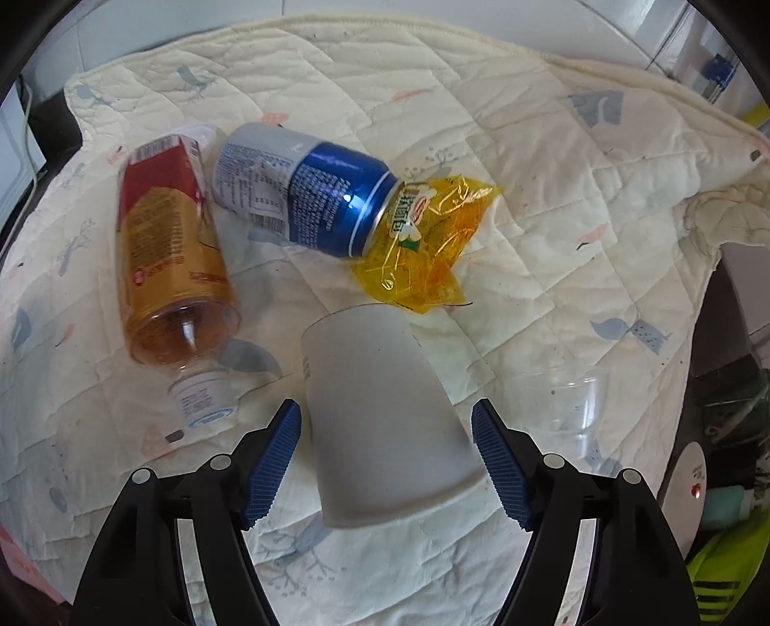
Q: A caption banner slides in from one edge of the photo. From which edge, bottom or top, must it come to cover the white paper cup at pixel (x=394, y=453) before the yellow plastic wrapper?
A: bottom
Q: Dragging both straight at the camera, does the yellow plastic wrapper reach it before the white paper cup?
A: no
